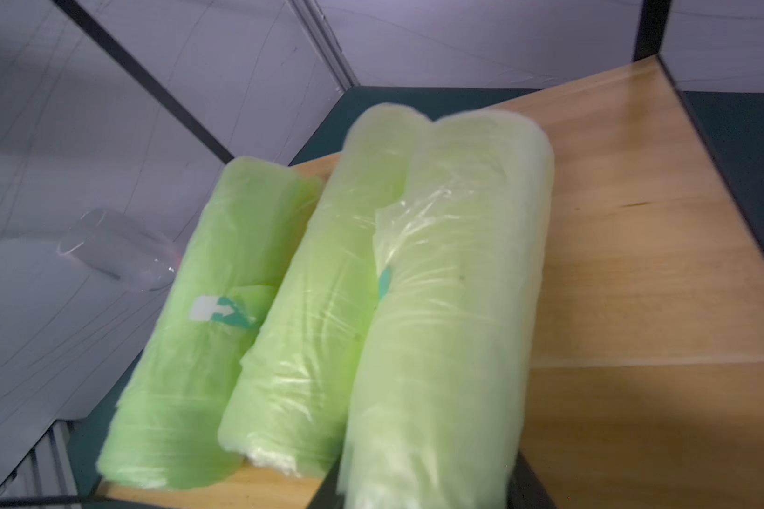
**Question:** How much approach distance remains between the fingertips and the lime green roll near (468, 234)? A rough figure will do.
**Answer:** Around 2 centimeters

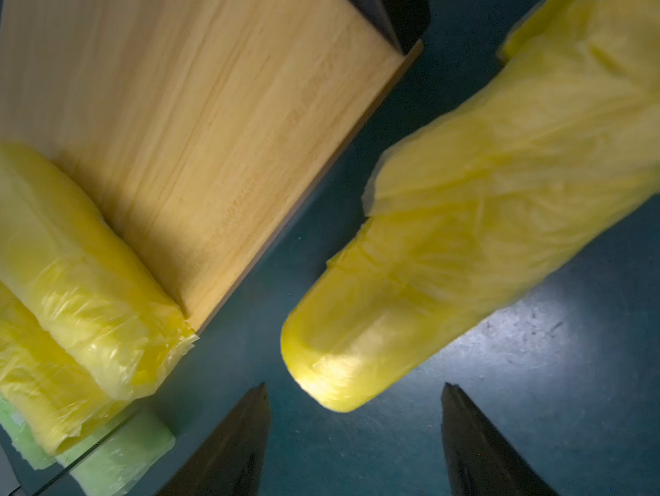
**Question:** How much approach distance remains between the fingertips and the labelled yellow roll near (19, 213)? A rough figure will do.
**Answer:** Around 7 centimeters

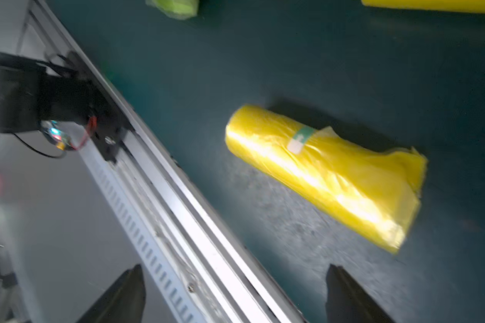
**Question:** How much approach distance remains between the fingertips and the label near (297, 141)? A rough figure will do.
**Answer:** Around 11 centimeters

